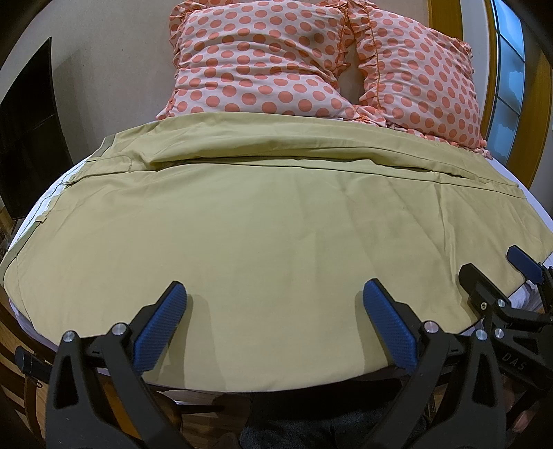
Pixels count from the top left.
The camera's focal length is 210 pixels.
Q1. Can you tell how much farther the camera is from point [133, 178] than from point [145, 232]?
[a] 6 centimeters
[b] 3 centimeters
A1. [a] 6 centimeters

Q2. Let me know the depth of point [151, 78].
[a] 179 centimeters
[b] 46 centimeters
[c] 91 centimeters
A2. [b] 46 centimeters

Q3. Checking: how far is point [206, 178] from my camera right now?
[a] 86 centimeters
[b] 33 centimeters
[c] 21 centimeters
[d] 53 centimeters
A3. [c] 21 centimeters

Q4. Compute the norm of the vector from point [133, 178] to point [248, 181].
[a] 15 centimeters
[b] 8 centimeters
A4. [a] 15 centimeters

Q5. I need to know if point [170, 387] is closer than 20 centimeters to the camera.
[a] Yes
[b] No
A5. [a] Yes

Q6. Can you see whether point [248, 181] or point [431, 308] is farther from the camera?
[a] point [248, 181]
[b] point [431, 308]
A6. [a] point [248, 181]

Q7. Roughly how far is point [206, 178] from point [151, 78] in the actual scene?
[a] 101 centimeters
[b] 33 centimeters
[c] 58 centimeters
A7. [c] 58 centimeters

